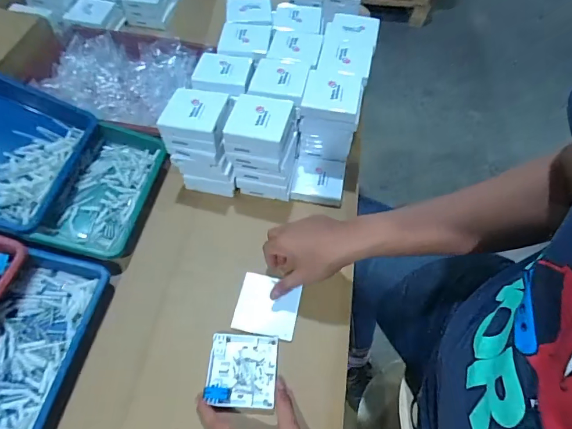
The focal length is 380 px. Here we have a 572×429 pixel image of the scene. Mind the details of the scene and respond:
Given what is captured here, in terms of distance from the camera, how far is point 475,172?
187.9 cm

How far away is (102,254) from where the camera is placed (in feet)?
1.82

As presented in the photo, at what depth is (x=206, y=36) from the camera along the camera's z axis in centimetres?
110.1

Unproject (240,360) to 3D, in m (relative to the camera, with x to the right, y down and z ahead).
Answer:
(-0.059, 0.191, 0.499)

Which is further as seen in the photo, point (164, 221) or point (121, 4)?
point (121, 4)

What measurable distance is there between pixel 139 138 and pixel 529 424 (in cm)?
64.1

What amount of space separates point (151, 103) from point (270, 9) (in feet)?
0.93

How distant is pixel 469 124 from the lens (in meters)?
2.12

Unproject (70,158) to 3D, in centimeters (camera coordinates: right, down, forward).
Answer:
(-34.7, -9.0, 60.8)

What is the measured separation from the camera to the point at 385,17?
2255 mm

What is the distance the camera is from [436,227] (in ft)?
1.45

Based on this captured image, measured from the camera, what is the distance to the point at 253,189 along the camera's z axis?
2.106 feet

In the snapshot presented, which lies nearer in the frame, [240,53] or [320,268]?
[320,268]

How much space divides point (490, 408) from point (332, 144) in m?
0.46

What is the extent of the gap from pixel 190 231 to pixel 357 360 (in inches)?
23.04

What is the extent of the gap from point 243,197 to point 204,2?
638mm

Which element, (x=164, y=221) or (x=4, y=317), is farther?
(x=164, y=221)

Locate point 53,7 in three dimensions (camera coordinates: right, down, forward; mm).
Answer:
(-481, -429, 783)

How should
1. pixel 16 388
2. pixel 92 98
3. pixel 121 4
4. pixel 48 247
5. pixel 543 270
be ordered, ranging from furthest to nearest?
pixel 121 4 > pixel 92 98 > pixel 48 247 > pixel 16 388 > pixel 543 270

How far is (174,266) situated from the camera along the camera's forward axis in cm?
60.7

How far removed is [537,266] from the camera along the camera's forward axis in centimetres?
28.2

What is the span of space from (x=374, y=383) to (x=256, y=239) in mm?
474

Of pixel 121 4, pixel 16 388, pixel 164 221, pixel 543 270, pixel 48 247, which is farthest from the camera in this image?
pixel 121 4
